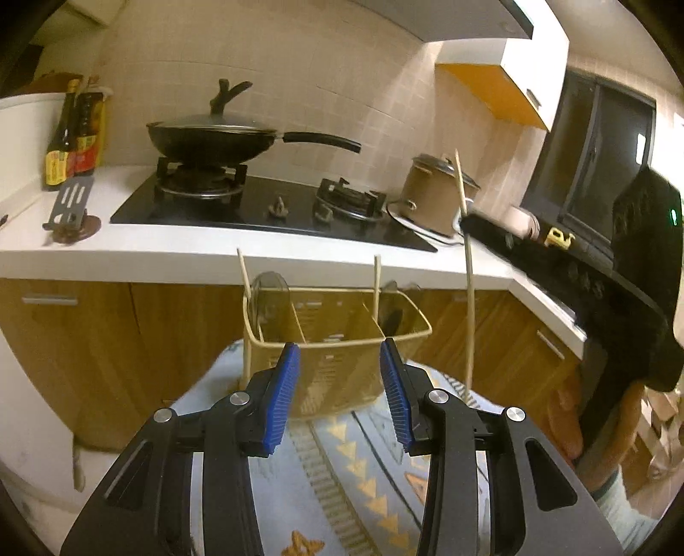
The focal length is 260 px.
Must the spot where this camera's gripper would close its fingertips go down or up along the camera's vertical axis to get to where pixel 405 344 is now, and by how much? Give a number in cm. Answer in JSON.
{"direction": "down", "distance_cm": 2.5}

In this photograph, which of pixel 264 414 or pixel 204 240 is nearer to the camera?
pixel 264 414

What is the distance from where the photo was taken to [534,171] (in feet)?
3.872

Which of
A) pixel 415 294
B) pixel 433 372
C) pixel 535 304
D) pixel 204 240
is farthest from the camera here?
pixel 535 304

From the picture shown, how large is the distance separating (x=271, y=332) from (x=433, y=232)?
2.433 feet

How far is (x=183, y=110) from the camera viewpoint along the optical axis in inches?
22.45

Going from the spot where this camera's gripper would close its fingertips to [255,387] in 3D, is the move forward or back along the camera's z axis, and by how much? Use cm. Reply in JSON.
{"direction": "back", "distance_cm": 4.6}

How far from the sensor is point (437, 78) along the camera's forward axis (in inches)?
32.28

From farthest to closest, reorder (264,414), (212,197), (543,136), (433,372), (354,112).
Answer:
(543,136) > (354,112) > (212,197) > (433,372) > (264,414)

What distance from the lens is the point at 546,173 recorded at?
1.148 metres

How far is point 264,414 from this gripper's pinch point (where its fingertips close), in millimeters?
64

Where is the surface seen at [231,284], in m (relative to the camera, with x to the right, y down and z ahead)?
(-0.157, 0.002, 0.355)

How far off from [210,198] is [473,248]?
87.9 cm

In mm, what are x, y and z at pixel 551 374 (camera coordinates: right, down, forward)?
(696, 304, 627)

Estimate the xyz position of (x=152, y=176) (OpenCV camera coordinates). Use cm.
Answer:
(-47.9, -27.1, 50.1)

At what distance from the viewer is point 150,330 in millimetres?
349

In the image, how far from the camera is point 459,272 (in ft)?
1.929

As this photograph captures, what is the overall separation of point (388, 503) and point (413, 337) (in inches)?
7.65

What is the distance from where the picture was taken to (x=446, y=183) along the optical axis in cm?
76.0

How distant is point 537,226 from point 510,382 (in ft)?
2.117

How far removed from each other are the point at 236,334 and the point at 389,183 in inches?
35.42

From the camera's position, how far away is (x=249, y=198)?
528mm

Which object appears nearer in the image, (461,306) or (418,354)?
(461,306)

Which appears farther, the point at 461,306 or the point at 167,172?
the point at 461,306

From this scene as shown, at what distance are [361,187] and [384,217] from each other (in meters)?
0.327

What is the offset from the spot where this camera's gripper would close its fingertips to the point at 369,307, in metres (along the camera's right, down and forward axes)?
(0.032, -0.008, 0.161)

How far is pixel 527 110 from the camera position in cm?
74.5
